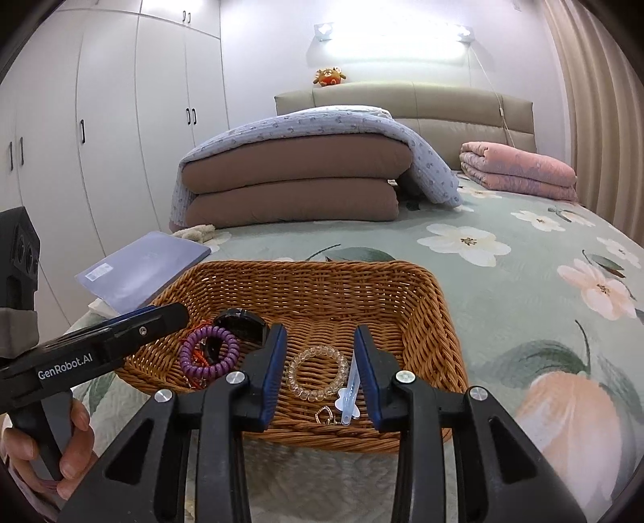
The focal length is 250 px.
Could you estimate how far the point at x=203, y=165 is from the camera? About 58.3 centimeters.
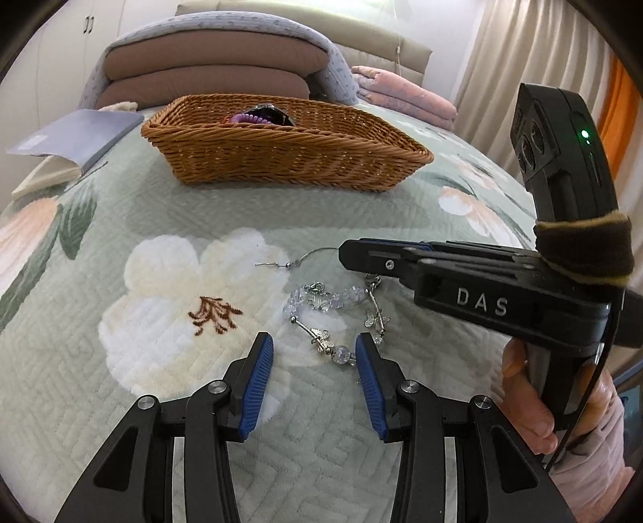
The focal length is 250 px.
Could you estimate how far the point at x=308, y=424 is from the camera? About 9.8 centimeters.
